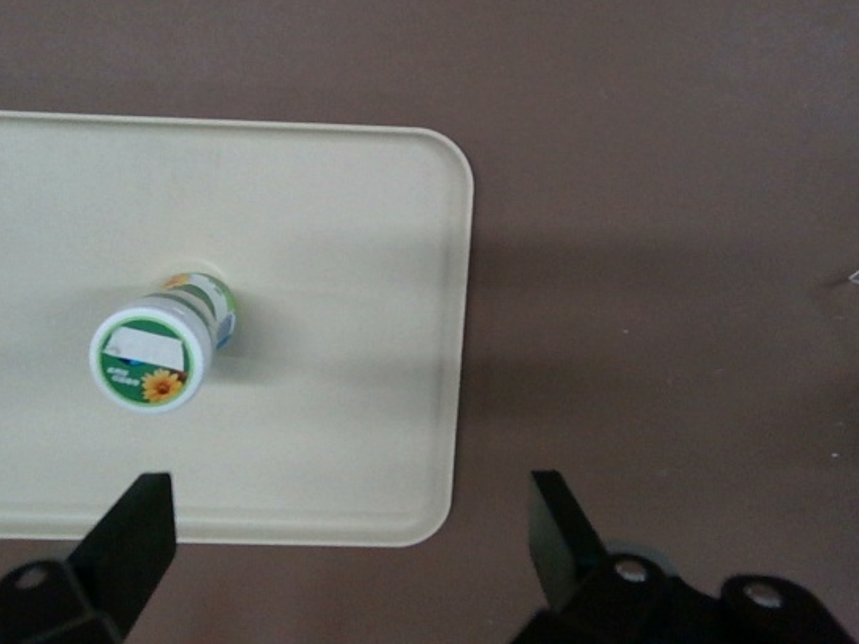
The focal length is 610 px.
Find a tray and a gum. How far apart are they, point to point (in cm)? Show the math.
Tray: at (322, 236), depth ≈ 36.0 cm
Gum: at (151, 354), depth ≈ 28.2 cm
Gap across the image ≈ 9.3 cm
Depth gap = 36.0 − 28.2 = 7.8 cm
Total distance = √(gap across the image² + depth gap²) = √(9.3² + 7.8²) = 12.1 cm
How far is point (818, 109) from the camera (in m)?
0.35
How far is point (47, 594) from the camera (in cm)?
9.2
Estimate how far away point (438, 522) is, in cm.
39.4
